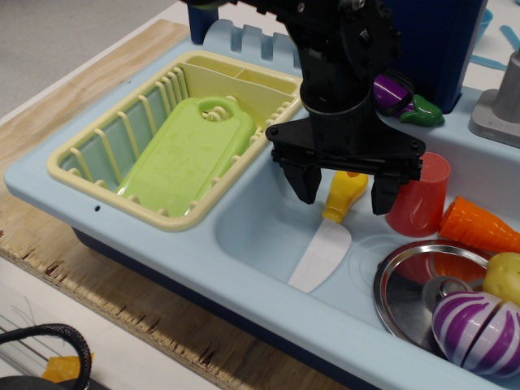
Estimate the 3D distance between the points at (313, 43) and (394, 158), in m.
0.09
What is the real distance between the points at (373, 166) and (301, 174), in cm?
4.8
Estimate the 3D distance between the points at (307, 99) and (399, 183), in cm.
8.2
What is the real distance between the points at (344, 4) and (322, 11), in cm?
1.3
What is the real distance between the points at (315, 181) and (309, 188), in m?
0.02
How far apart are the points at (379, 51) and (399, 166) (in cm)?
8.6
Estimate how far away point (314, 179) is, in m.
0.37
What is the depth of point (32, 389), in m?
0.26
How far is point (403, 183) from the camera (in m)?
0.31
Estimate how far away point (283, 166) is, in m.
0.34
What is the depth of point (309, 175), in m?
0.35
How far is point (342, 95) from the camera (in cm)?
26.1
